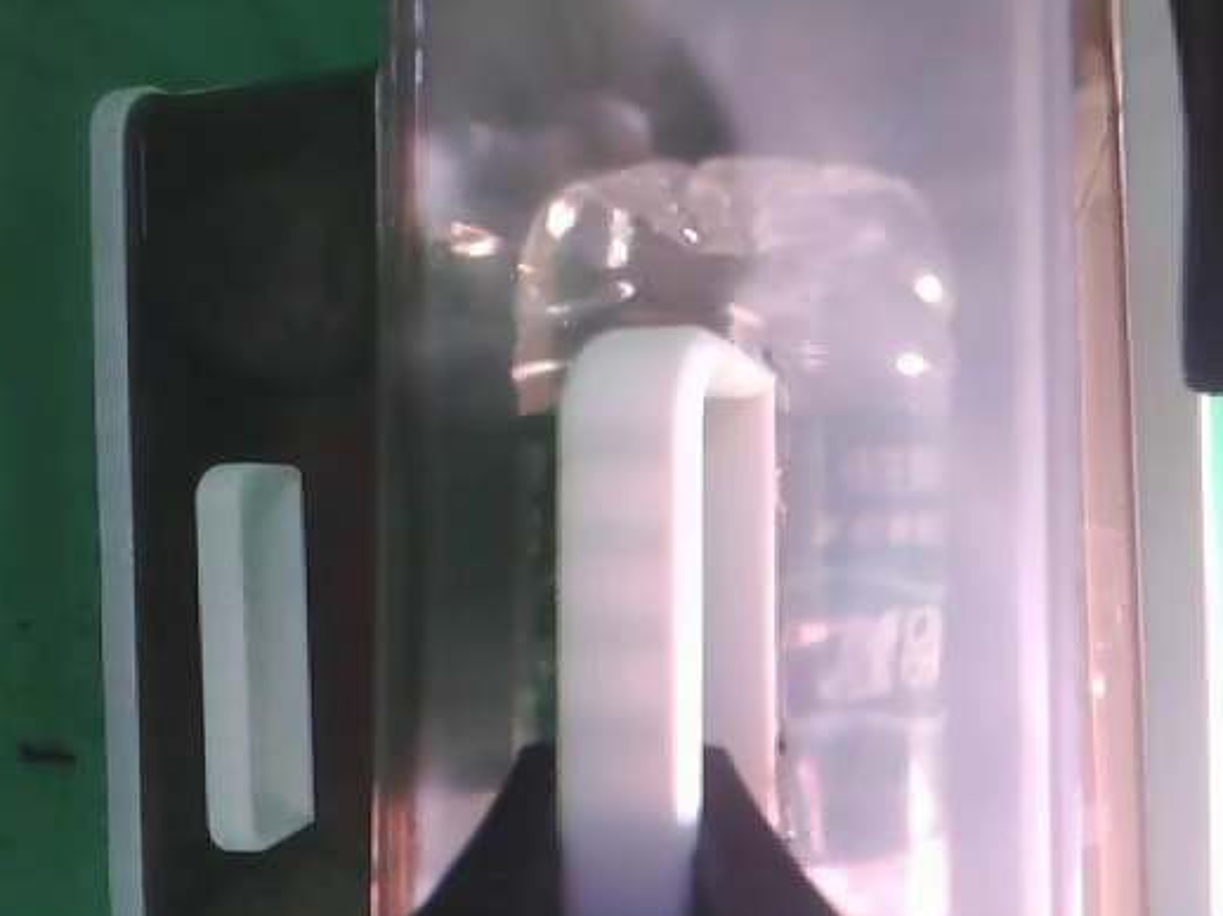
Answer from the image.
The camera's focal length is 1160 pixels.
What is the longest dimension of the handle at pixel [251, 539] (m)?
0.096m
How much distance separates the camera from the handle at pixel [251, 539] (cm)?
29.3cm
